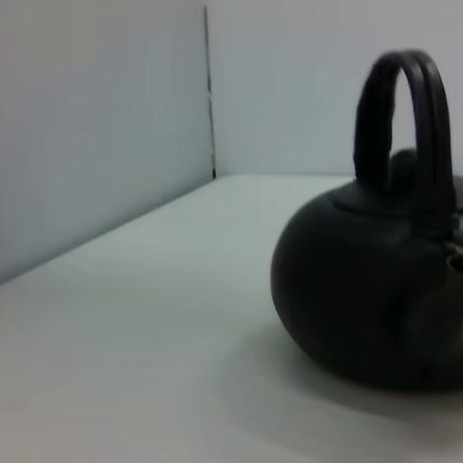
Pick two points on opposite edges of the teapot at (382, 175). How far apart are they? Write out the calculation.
True size ≈ 15.7 cm
Edges: (382, 56), (382, 387)
Size in the image = 387 - 56 = 331 px
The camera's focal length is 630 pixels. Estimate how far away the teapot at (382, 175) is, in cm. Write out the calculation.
Distance = focal length · true size / size in the image = 630 · 15.7 / 331 = 29.9 cm
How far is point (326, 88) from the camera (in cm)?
69.9
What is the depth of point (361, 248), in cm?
28.2
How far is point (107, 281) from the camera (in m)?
0.490
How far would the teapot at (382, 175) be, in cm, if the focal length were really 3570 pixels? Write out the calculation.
Distance = focal length · true size / size in the image = 3570 · 15.7 / 331 = 169.3 cm
